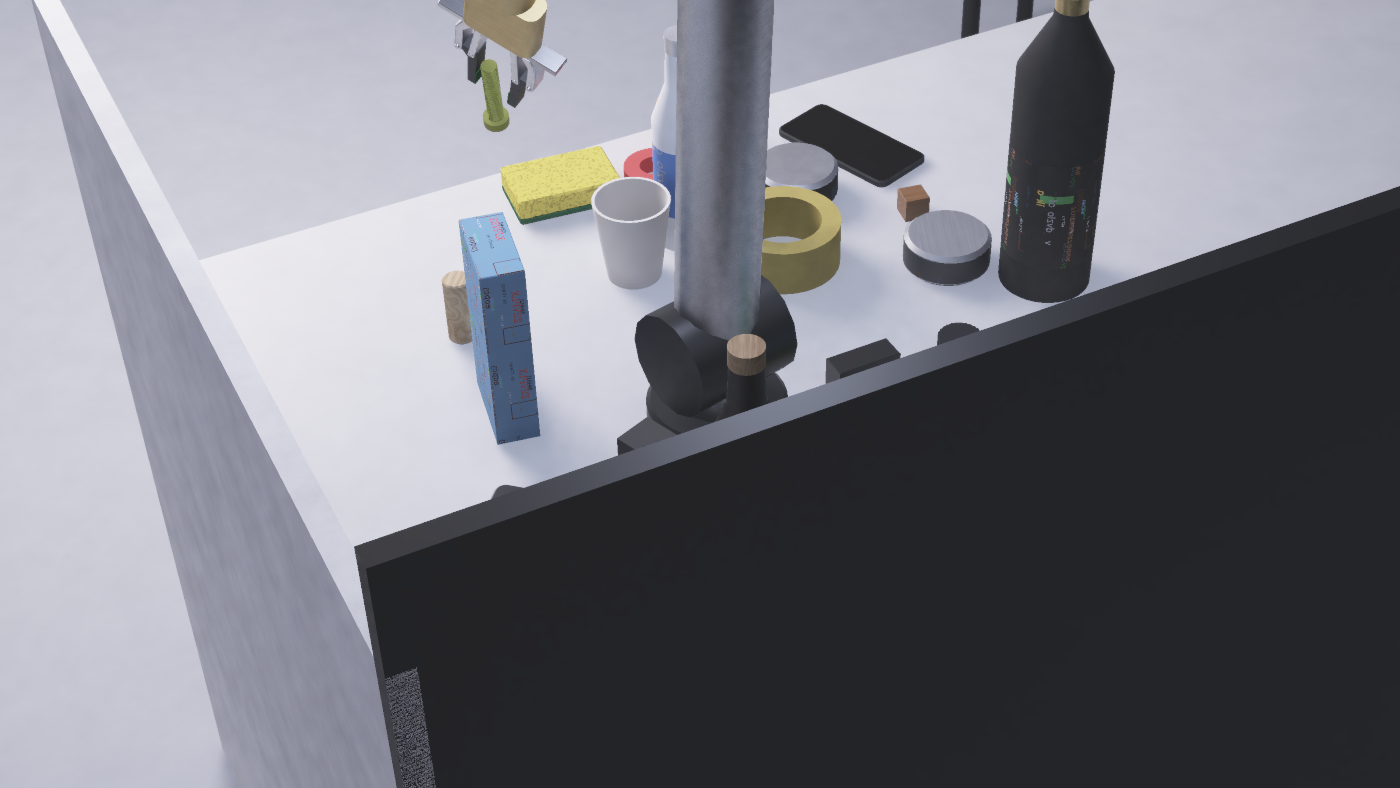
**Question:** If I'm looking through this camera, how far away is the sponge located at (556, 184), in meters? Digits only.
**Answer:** 2.15

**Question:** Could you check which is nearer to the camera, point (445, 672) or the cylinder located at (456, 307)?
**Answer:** point (445, 672)

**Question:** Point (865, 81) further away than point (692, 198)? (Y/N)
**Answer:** Y.

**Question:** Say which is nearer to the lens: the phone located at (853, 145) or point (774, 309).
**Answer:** point (774, 309)

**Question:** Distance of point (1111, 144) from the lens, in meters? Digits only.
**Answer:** 2.23

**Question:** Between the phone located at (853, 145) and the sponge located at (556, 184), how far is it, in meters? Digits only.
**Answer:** 0.32

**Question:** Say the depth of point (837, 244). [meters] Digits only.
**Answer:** 2.05

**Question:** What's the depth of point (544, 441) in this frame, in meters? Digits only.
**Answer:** 1.89

